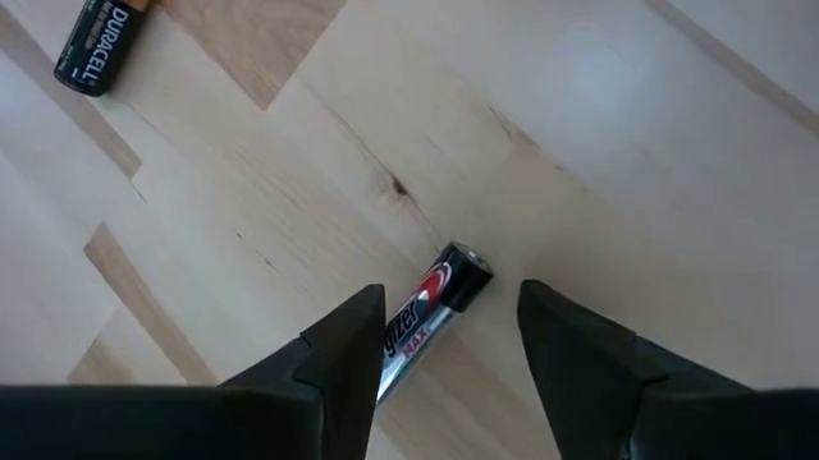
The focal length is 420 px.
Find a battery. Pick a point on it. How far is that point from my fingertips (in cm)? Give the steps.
Where the fingertips would meet: at (455, 301), depth ≈ 10.9 cm
Battery: at (458, 274), depth ≈ 9.1 cm
Ahead = object depth - fingertip depth = 9.1 - 10.9 = -1.8 cm
Right of the fingertips ≈ -0.1 cm
Down from the fingertips ≈ -0.9 cm
Distance = √(ahead² + right² + down²) = √((-1.8)² + (-0.1)² + (-0.9)²) = 2.0 cm
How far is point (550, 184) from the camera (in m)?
0.089
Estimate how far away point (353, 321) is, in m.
0.081
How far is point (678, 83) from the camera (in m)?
0.082
